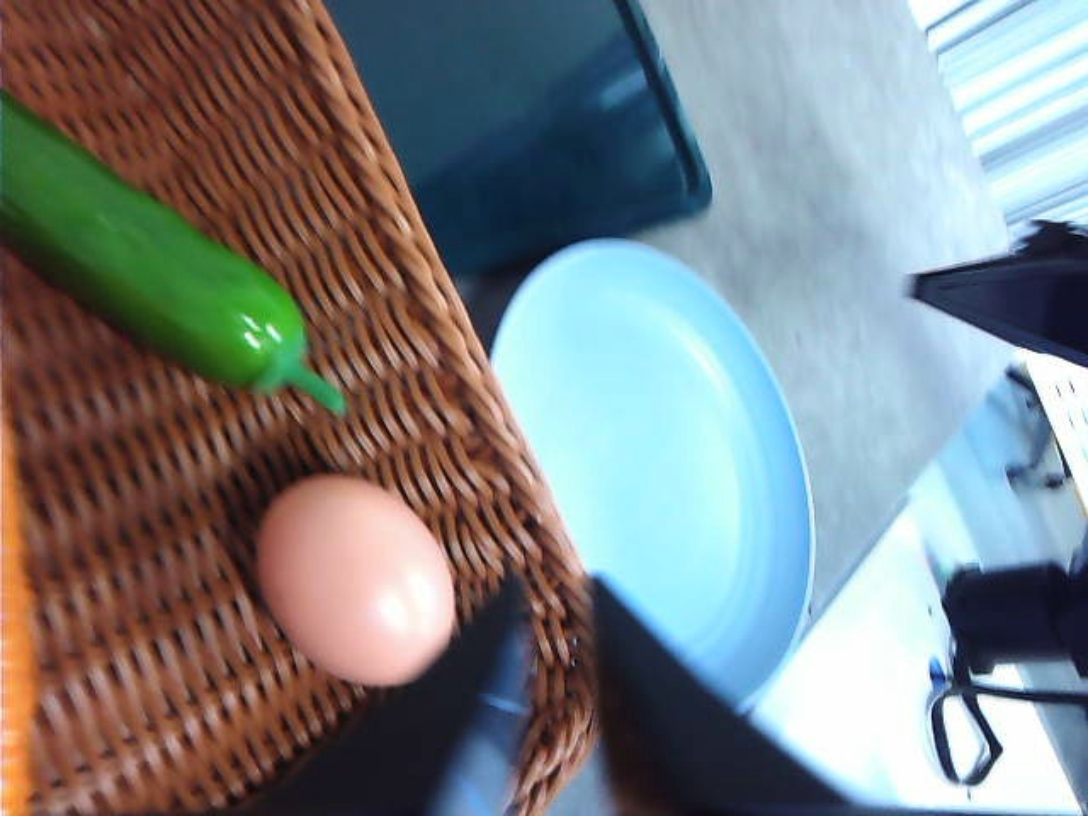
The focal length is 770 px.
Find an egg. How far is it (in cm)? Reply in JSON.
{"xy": [352, 573], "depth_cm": 19.6}
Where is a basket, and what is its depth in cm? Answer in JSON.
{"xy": [228, 106], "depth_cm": 22.3}
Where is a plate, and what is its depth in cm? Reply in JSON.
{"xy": [643, 391], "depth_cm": 36.3}
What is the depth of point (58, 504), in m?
0.19
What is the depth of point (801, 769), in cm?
7.2
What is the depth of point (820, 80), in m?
0.61
